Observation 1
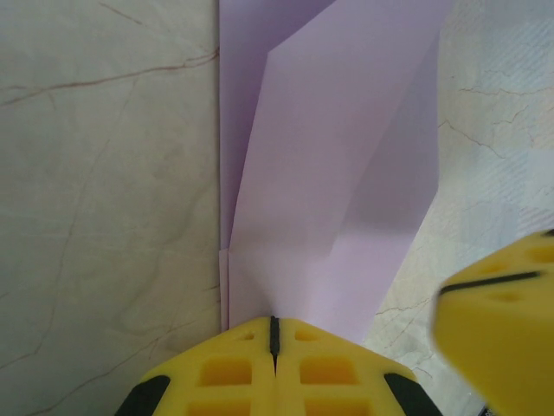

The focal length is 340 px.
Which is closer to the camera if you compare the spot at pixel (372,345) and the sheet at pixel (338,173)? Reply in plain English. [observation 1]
the sheet at pixel (338,173)
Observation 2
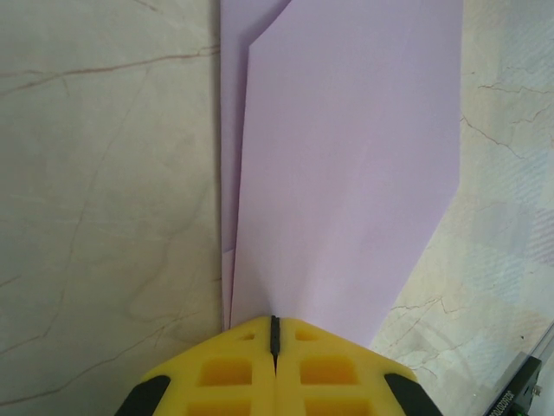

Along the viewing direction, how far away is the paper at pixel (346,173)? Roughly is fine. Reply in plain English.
10 cm, roughly.
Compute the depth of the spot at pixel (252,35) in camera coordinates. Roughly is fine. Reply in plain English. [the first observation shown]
It's 7 cm away.
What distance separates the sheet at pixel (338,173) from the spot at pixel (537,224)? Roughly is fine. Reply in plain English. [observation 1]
About 29 cm.
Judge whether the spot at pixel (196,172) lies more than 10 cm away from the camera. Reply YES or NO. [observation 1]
NO
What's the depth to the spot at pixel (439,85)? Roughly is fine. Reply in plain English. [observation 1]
It's 13 cm away.
